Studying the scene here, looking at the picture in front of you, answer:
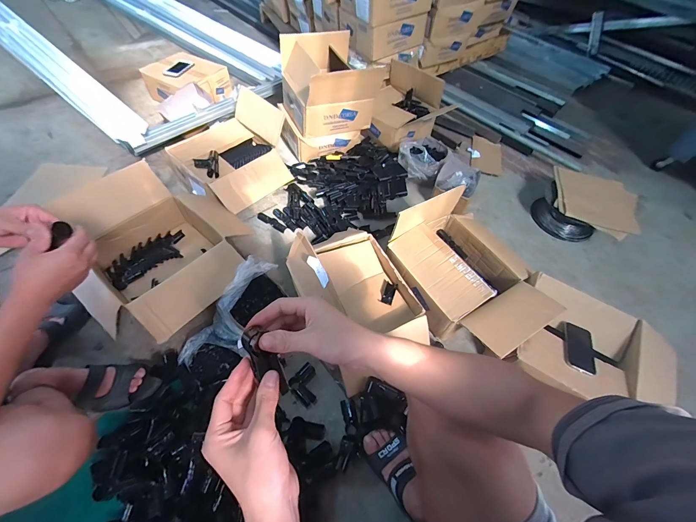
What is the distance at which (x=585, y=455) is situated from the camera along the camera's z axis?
28.5cm

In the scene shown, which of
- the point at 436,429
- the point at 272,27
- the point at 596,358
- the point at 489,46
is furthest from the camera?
the point at 272,27

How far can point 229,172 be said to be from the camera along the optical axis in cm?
111.9

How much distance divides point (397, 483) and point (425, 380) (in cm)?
43.8

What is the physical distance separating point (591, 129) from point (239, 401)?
2.117m

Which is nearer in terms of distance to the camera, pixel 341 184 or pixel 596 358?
pixel 596 358

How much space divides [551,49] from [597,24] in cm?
26.2

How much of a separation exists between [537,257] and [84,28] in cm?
288.7

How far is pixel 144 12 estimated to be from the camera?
1.957 metres

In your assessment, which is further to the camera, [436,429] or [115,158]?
[115,158]

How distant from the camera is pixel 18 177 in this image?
47.21 inches

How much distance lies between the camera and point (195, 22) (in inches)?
69.58

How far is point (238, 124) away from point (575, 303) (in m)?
1.363

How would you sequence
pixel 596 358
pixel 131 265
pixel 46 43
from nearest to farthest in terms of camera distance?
pixel 596 358 < pixel 131 265 < pixel 46 43

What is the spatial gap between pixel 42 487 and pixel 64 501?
366 mm

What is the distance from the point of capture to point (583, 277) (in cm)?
113.0

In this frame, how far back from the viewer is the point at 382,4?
1215 millimetres

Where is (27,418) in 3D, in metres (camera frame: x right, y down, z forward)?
(-0.454, 0.224, 0.432)

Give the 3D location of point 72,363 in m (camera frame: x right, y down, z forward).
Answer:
(-0.723, 0.269, 0.802)

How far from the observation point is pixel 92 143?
1.345 metres

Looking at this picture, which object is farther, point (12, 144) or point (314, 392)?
point (12, 144)

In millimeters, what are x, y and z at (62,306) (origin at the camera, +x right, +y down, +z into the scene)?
(-821, 129, 877)

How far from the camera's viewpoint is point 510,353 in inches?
30.71
